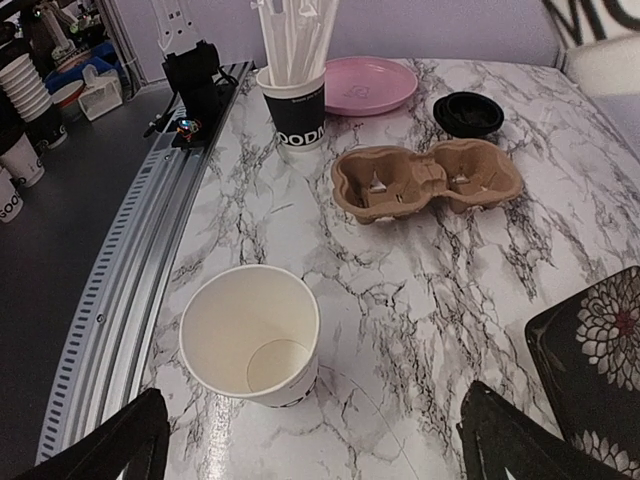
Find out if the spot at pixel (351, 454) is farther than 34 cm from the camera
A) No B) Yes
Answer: A)
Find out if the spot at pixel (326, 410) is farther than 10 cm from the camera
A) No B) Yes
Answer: B)
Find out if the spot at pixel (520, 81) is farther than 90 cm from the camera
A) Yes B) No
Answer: B)
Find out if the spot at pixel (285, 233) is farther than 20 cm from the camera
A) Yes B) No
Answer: A)
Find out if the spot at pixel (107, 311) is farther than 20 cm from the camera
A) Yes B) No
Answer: A)
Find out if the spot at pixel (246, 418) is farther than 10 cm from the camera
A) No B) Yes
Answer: B)
